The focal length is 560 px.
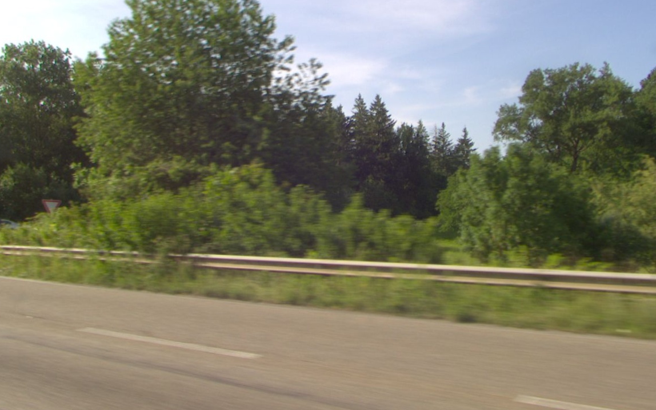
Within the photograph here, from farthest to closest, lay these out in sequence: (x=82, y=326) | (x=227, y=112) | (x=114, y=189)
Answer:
(x=227, y=112), (x=114, y=189), (x=82, y=326)

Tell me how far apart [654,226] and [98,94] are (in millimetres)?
39201

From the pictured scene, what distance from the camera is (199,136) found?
21718mm

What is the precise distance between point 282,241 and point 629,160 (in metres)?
78.1

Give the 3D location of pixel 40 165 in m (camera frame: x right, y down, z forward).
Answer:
(-39.32, -5.21, 74.75)

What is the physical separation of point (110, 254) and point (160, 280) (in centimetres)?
259

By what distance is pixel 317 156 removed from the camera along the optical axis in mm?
23097

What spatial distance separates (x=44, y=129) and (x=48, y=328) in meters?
74.4

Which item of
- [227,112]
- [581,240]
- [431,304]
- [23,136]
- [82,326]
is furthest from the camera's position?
[23,136]

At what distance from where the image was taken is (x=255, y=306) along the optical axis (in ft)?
33.7

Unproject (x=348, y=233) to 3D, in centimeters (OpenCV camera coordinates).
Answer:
(43, 62, 1245)

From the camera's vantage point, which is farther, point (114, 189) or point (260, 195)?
point (114, 189)

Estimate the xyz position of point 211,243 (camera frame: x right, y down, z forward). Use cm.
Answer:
(-314, 99, 1484)

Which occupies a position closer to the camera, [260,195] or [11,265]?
[260,195]

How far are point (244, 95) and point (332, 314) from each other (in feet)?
47.1

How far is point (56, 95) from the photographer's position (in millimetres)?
71872

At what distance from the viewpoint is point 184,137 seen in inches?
842

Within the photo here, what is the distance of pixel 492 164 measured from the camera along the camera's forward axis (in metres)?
34.4

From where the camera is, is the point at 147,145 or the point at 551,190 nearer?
the point at 147,145

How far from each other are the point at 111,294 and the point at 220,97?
10036 millimetres

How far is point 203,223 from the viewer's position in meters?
15.2

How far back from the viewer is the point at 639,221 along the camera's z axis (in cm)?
4380

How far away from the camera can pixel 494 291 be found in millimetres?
9417
